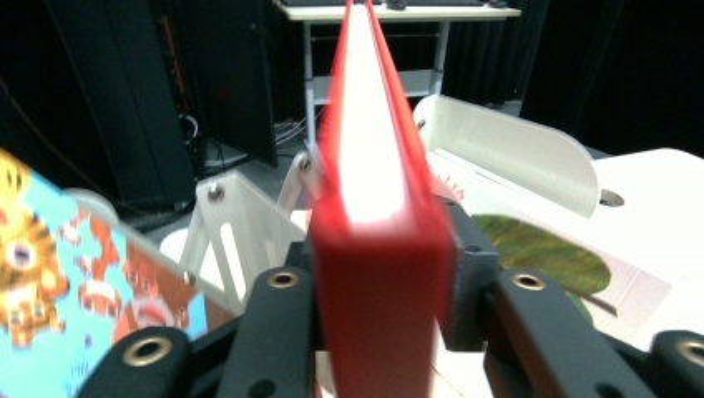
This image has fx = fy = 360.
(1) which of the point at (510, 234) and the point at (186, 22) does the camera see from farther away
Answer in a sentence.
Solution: Of the point at (510, 234) and the point at (186, 22), the one with the larger depth is the point at (186, 22).
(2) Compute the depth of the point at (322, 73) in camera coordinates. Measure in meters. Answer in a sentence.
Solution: From where the picture was taken, the point at (322, 73) is about 1.99 meters away.
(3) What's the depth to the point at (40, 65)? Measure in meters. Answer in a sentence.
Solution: The range from the camera to the point at (40, 65) is 1.11 meters.
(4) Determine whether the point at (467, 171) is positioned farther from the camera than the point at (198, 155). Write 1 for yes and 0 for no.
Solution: 0
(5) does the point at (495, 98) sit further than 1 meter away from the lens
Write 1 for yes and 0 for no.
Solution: 1
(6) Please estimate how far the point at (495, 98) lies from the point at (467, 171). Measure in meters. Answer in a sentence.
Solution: In the real scene, the point at (495, 98) and the point at (467, 171) are separated by 2.65 meters, point to point.
